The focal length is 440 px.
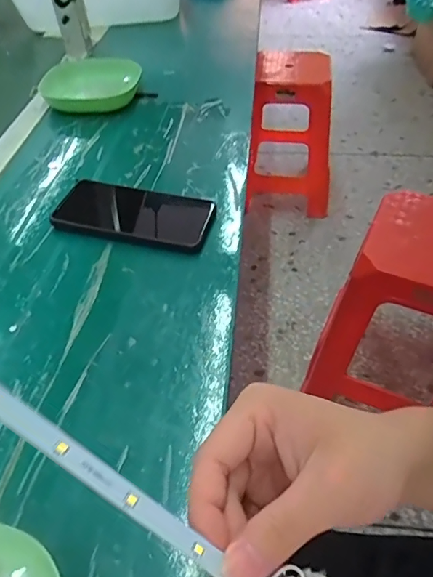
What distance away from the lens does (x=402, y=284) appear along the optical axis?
79.4 centimetres

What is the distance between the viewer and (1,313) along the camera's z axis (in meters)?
0.392

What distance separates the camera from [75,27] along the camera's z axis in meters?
0.801

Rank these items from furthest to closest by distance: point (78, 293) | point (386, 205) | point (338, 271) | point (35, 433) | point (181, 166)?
point (338, 271), point (386, 205), point (181, 166), point (78, 293), point (35, 433)

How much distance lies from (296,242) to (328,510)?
4.702 ft

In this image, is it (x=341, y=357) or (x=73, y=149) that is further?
(x=341, y=357)

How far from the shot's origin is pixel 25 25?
94.6cm

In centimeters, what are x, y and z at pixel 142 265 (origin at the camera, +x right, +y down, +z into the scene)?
(-7.3, -2.2, 43.2)

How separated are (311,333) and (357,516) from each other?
1.139 m

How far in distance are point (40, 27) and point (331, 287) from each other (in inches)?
41.34

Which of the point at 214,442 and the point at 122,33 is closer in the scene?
the point at 214,442

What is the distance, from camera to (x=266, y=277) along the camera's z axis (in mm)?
1461

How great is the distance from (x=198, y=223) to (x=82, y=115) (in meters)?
0.320

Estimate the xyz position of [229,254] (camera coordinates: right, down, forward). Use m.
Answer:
(0.013, -0.033, 0.434)

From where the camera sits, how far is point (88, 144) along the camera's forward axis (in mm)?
577

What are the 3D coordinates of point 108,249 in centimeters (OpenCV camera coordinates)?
(-10.9, -3.9, 44.6)

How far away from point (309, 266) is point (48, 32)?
3.260 feet

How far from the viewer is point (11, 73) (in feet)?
2.659

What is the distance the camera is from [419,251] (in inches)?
32.59

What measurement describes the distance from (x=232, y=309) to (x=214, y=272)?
0.046m

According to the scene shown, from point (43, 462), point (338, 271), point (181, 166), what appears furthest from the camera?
point (338, 271)

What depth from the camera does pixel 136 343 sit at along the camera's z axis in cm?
36.7
